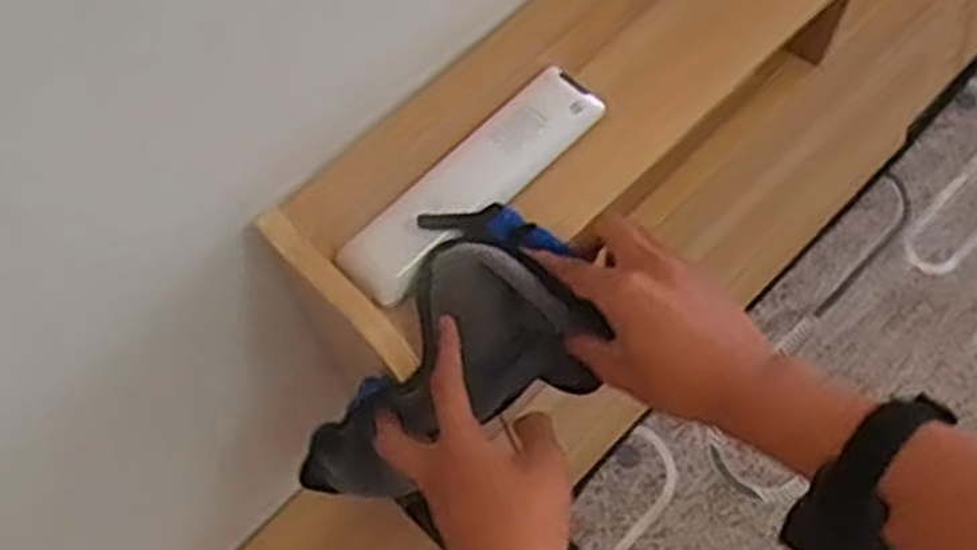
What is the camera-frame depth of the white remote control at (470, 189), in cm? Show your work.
Edge pixels: (358, 285), (579, 85)
True span parallel to the image plane ≈ 18.1 cm
Span in pixels = √((579 − 358)² + (285 − 85)²) = 298 px
Focal length ≈ 950 px
Distance from the camera = focal length × true span ÷ span in pixels = 950 × 18.1 ÷ 298 = 57.7 cm
